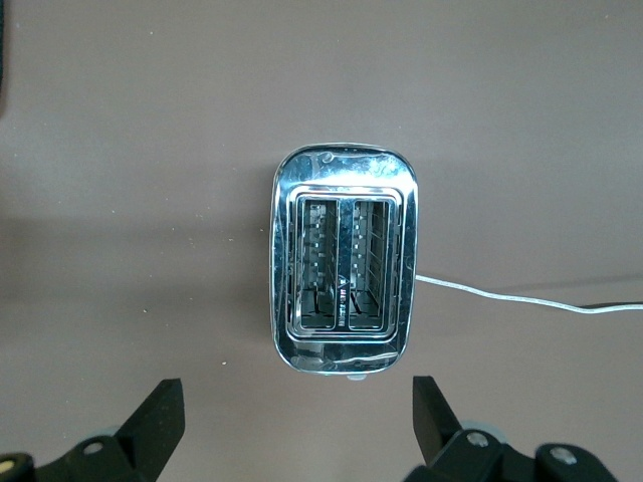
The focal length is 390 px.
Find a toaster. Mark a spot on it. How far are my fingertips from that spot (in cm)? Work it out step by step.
Where the fingertips would meet: pixel (298, 384), depth: about 16.4 cm
Toaster: pixel (342, 266), depth: about 41.5 cm
Forward = object depth - fingertip depth = 41.5 - 16.4 = 25.1 cm
Right of the fingertips: about 3.0 cm
Down from the fingertips: about -3.4 cm
Total distance = sqrt(forward^2 + right^2 + down^2) = sqrt(25.1^2 + 3.0^2 + (-3.4)^2) = 25.5 cm
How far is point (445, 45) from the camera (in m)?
0.550
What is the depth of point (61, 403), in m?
0.602
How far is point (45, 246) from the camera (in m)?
0.565
